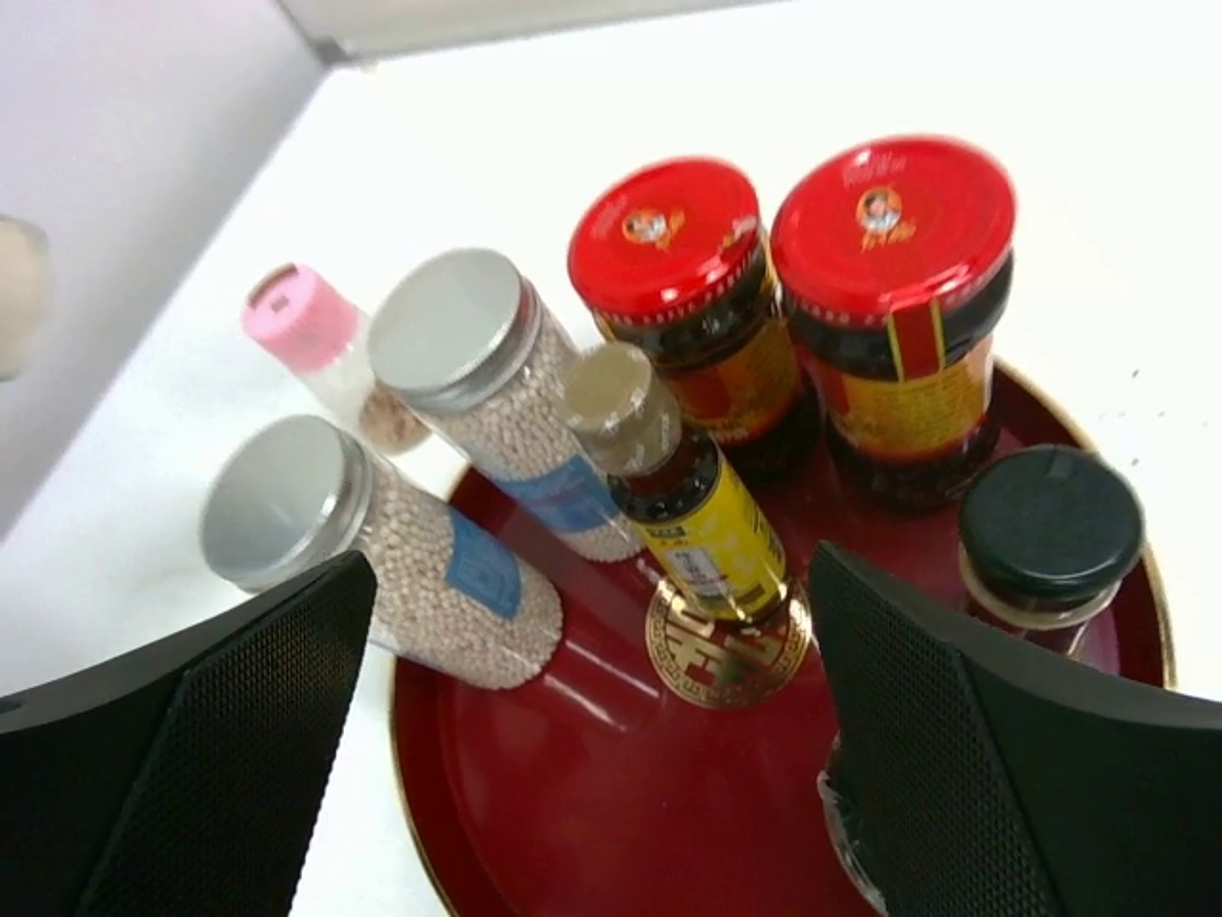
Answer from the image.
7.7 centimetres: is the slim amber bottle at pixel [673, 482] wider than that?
No.

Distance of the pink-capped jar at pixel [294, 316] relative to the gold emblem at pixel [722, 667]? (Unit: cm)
25.6 centimetres.

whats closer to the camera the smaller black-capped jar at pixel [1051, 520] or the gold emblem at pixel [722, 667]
The smaller black-capped jar.

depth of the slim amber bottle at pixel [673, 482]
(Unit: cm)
22.2 centimetres.

